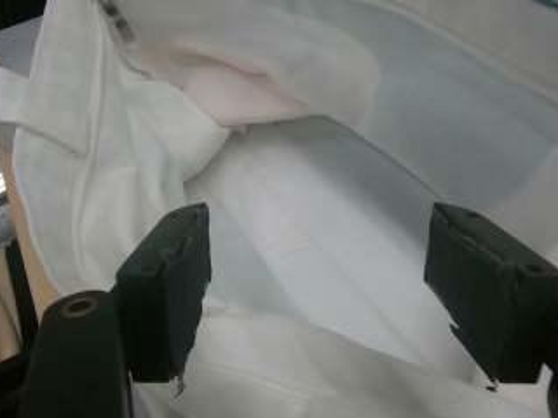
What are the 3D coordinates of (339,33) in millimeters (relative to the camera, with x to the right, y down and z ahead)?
(33, -95, 204)

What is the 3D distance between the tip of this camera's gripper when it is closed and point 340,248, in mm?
114

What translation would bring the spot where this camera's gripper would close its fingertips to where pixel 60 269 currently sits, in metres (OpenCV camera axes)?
(-0.087, 0.014, 0.019)

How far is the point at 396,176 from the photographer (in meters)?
0.240

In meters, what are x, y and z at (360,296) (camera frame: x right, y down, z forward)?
(0.044, 0.048, 0.205)

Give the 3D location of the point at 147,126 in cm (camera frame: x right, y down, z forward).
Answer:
(-7.5, -4.7, 21.8)

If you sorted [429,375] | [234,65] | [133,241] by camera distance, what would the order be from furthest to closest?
1. [234,65]
2. [133,241]
3. [429,375]

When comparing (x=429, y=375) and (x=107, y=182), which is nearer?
(x=429, y=375)

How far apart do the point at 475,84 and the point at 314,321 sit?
0.462ft

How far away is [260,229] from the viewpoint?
234 mm

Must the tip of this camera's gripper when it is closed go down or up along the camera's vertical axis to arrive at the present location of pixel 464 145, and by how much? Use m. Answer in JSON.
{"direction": "up", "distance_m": 0.040}

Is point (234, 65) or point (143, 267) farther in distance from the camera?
point (234, 65)

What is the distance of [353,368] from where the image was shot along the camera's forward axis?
4.68 inches

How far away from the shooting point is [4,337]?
0.280 m

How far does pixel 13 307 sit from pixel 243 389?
0.900ft

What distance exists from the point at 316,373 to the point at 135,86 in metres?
0.199

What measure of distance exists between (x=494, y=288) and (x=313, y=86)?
185 mm

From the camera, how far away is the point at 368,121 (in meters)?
0.230

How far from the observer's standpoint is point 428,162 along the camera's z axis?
0.208 meters

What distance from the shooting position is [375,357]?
0.398ft

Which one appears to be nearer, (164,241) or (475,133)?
(164,241)

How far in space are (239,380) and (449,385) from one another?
0.212ft

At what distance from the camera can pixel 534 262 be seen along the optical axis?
70 millimetres

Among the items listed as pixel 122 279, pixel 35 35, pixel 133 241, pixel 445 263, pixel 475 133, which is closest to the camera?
pixel 122 279

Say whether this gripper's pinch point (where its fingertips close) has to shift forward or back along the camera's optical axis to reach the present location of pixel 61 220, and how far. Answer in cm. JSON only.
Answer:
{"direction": "forward", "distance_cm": 3.7}

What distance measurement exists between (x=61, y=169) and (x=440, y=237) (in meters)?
0.148

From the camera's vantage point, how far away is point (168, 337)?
70 mm
